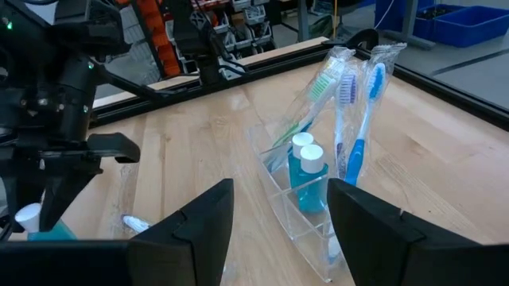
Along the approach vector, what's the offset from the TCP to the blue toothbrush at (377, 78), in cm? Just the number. 12.0
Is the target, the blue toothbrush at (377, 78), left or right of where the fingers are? right
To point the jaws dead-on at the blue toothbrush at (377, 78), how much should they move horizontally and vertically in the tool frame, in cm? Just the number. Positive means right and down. [8.9, -3.2]
